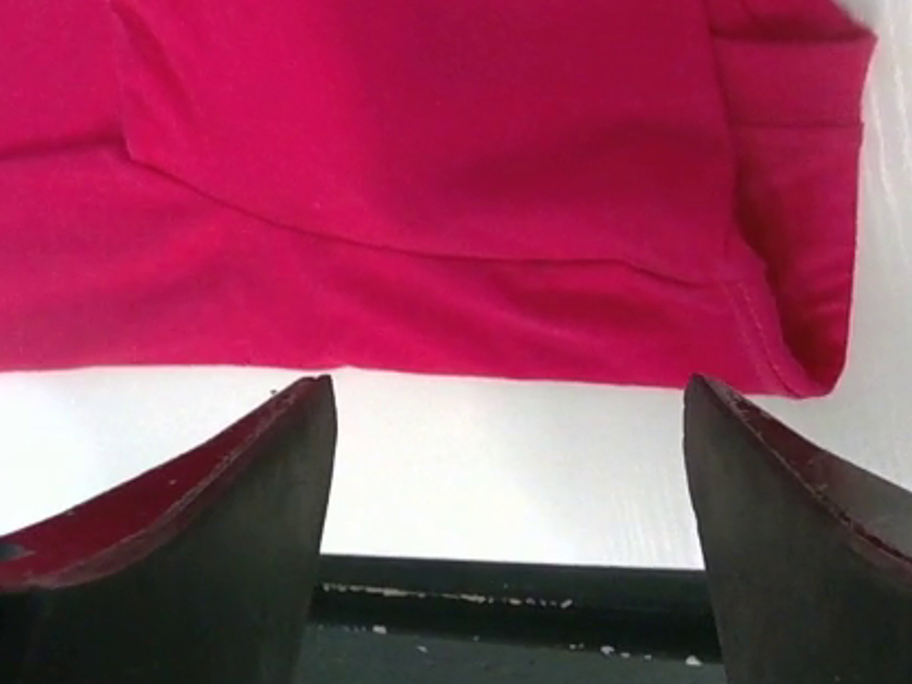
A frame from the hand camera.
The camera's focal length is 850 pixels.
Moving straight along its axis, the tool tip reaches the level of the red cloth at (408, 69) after 13 cm.
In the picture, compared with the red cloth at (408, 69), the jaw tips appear lower.
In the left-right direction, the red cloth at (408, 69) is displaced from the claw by 3 cm to the left.
